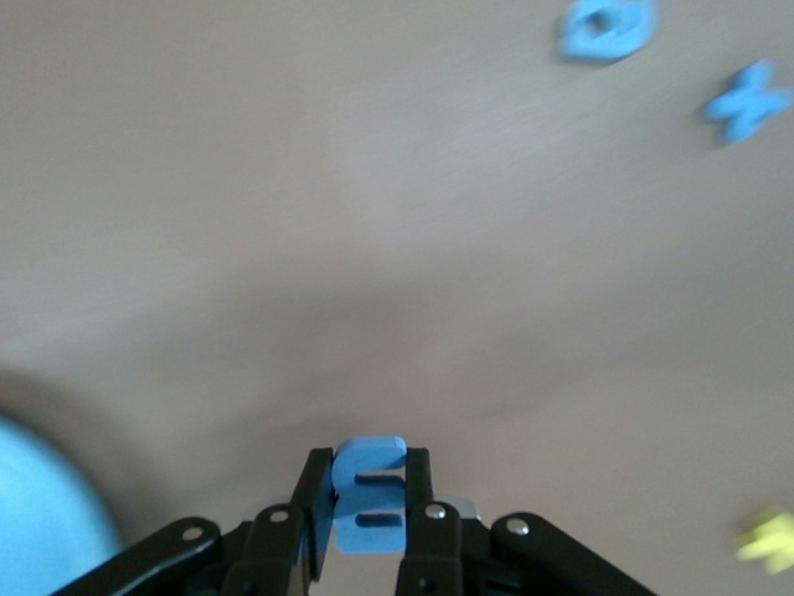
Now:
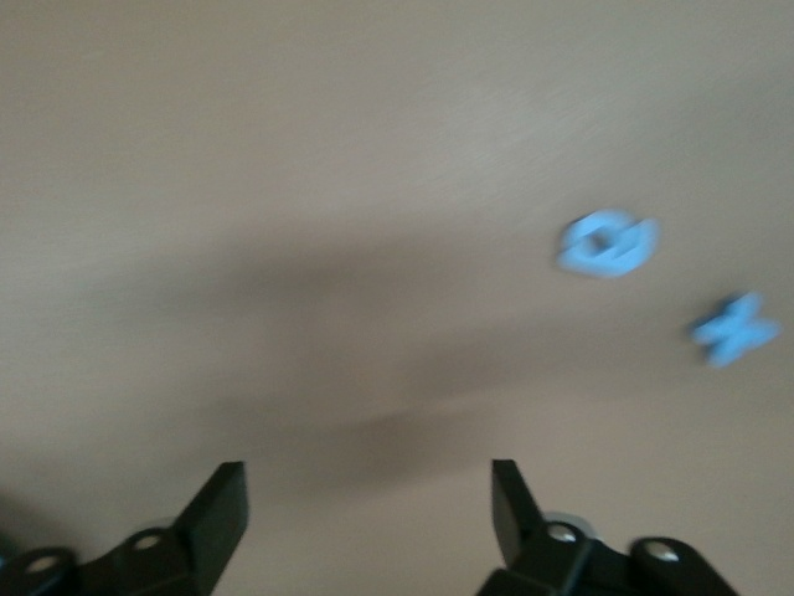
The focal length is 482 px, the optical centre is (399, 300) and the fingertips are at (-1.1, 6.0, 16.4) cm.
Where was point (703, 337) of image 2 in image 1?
[717, 114]
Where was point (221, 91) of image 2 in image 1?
out of view
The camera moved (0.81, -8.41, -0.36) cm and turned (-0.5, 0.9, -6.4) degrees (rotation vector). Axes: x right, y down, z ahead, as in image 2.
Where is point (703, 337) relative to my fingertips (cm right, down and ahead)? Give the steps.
Same point in image 1: (717, 114)
Lens distortion: small
Without the rotation = (717, 114) rotated by (0.5, -0.9, 6.4) degrees = (726, 147)
Parallax in y = 147 - 337 = -190 px
Pixels from centre = 147 - 300 = -153 px
Depth = (focal length * move down - pixels from centre * move ahead) / parallax = (482 * (-8.41) - (-153) * (-0.36)) / (-190) = (-4053.62 - 55.08) / (-190) = -4108.7 / (-190) = 21.6 cm
Right of the camera ≈ 13.8 cm
Down from the camera ≈ 1.7 cm
From the fingertips = (right, down, depth) - fingertips = (13.8, 1.7, 21.6) - (-1.1, 6.0, 16.4) = (14.9, -4.3, 5.2) cm
Between the fingers? no
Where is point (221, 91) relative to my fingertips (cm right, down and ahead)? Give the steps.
Same point in image 1: out of view, so can't triangulate
Estimated depth ≈ 20.0 cm
Right of the camera ≈ -7.5 cm
Down from the camera ≈ -8.8 cm
From the fingertips = (right, down, depth) - fingertips = (-7.5, -8.8, 20.0) - (-1.1, 6.0, 16.4) = (-6.4, -14.8, 3.6) cm
Between the fingers? no
